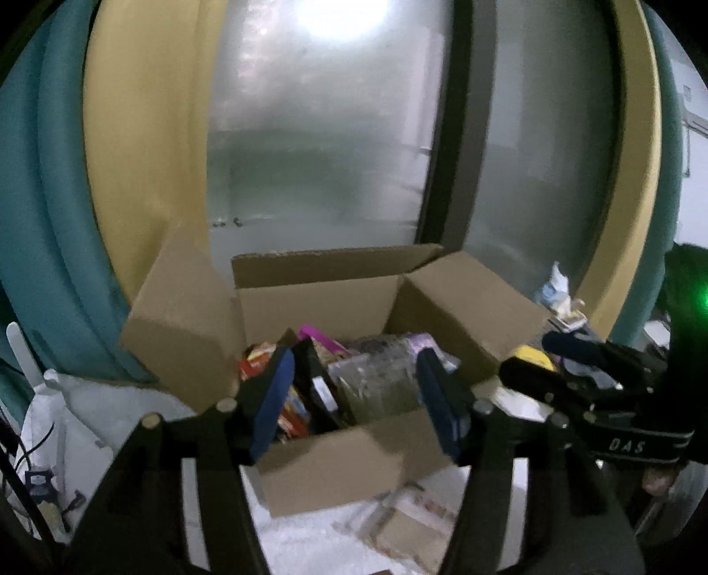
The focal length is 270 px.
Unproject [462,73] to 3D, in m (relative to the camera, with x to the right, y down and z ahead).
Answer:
(0.180, -0.350, 0.317)

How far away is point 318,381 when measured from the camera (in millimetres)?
281

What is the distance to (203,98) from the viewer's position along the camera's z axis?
0.617 feet

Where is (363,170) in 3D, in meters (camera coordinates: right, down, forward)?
(0.016, -0.179, 0.398)

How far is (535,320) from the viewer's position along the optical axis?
0.304m

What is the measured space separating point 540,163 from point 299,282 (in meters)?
0.622

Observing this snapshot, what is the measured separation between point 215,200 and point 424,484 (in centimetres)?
46.0

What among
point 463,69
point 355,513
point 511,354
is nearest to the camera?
point 355,513

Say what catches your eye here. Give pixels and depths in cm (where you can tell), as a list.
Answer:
- flat snack pack (416, 518)
- clear-wrapped brown cracker pack (376, 385)
- open cardboard box (345, 460): 18.6 cm
- black pouch (317, 389): 27.3 cm

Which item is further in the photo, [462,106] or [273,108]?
[462,106]

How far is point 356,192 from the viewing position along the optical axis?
1.354 feet

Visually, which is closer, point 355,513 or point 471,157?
point 355,513

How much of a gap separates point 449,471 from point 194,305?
350mm

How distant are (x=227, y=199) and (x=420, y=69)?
1.224 ft

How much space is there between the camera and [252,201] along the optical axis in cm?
35.4

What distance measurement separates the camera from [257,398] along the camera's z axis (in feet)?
0.268

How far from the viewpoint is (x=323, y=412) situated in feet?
0.872

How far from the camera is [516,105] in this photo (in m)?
0.392
